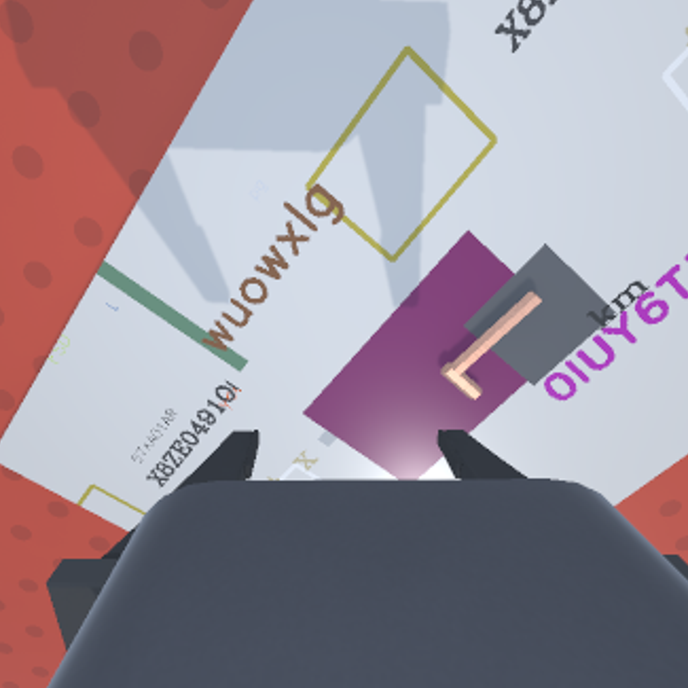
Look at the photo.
> Which way to the hex key from the tool tip, left or right?
Right
> Would a 5.8 centimeters advance of the TCP along its approach vector fall short of the hex key? Return a boolean.
False
> In the wrist camera image, what side-to-side and up-down translation aligns the tool tip with the spot at pixel [377, 223]?
Right by 1 centimeter; up by 6 centimeters
> How much reach is still needed along the approach axis to get level with the spot at pixel [377, 223]?
3 centimeters
